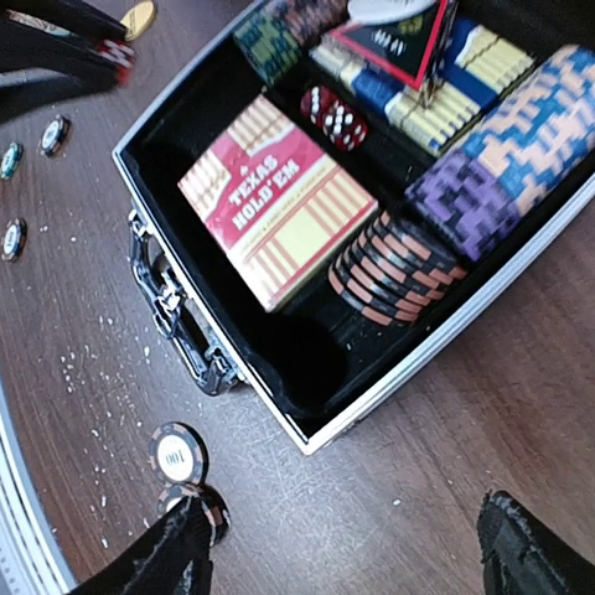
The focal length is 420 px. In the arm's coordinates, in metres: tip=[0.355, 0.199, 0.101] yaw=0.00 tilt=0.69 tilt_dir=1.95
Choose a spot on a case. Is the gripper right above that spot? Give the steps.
Case: pixel (320, 365)
Going straight down, the gripper lands at: (403, 461)
Gap right in the image ≈ -0.032 m
Gap up in the image ≈ 0.043 m
Image right, in the arm's axes = (cos(yaw), sin(yaw)) = (cos(0.00), sin(0.00)) = (1.000, 0.000)
Image up, in the arm's axes = (-sin(yaw), cos(yaw)) = (0.000, 1.000)
Move = gap right * image right + gap up * image up = -0.032 * (1.000, 0.000) + 0.043 * (0.000, 1.000) = (-0.032, 0.043) m
New position = tip + move = (0.355, 0.199) + (-0.032, 0.043) = (0.323, 0.242) m
Length of the move = sqrt((-0.032)^2 + 0.043^2) = 0.054 m
Lined up (within 0.02 m)? 0.054 >= 0.02, so no
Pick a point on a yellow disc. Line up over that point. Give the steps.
Yellow disc: pixel (140, 17)
Going straight down, the gripper lands at: (403, 461)
Gap right in the image ≈ -0.204 m
Gap up in the image ≈ 0.343 m
Image right, in the arm's axes = (cos(yaw), sin(yaw)) = (cos(0.00), sin(0.00)) = (1.000, 0.000)
Image up, in the arm's axes = (-sin(yaw), cos(yaw)) = (0.000, 1.000)
Move = gap right * image right + gap up * image up = -0.204 * (1.000, 0.000) + 0.343 * (0.000, 1.000) = (-0.204, 0.343) m
New position = tip + move = (0.355, 0.199) + (-0.204, 0.343) = (0.151, 0.542) m
Length of the move = sqrt((-0.204)^2 + 0.343^2) = 0.399 m
Lined up before the move (within 0.02 m)? 0.399 >= 0.02, so no
